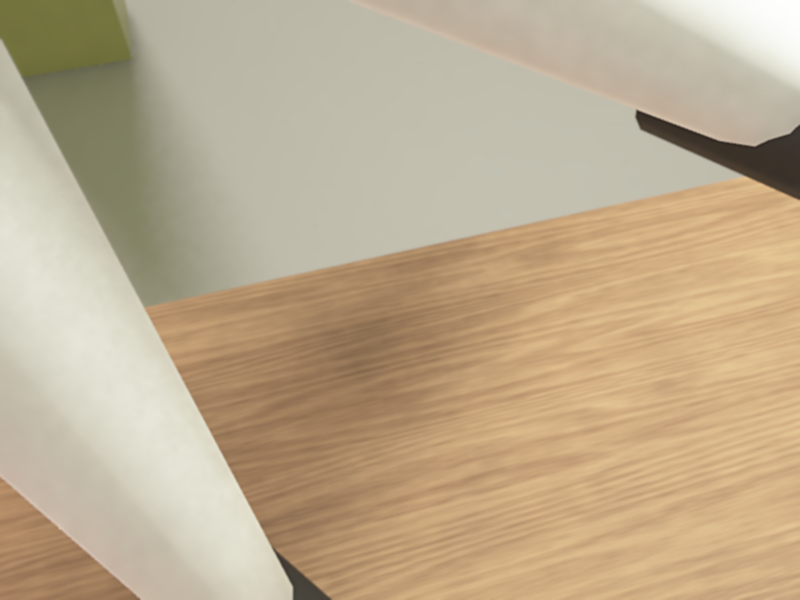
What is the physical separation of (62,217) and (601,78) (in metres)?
0.112

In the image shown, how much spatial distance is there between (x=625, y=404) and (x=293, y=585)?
0.291 metres

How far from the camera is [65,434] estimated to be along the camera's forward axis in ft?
0.509

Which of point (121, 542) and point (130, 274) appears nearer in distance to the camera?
point (121, 542)

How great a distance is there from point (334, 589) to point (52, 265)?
38.2 cm

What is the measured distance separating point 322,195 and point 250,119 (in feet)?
1.097

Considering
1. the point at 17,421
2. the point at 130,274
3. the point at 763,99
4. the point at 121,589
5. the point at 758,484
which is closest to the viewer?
the point at 17,421

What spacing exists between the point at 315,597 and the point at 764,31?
11.55 inches

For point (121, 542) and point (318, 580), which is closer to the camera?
point (121, 542)

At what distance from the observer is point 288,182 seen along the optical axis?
1730 mm

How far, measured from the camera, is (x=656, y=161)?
175.8cm

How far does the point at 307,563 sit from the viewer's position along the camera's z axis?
0.474 meters

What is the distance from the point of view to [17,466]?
16.2cm

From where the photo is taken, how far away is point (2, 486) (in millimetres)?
508

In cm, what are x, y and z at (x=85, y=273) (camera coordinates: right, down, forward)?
(-5.8, -0.5, 13.9)

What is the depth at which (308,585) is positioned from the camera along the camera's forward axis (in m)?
0.355

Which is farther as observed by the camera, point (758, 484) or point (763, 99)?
point (758, 484)

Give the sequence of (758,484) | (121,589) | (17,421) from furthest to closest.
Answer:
(758,484) → (121,589) → (17,421)

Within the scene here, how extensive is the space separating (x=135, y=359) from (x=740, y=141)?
17.3 cm

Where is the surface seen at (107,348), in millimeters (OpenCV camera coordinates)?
(-59, 10, 151)

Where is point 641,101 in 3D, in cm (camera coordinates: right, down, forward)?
(5.7, -4.7, 17.8)

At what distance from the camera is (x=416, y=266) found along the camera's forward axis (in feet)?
2.047

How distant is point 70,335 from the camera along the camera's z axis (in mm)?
140
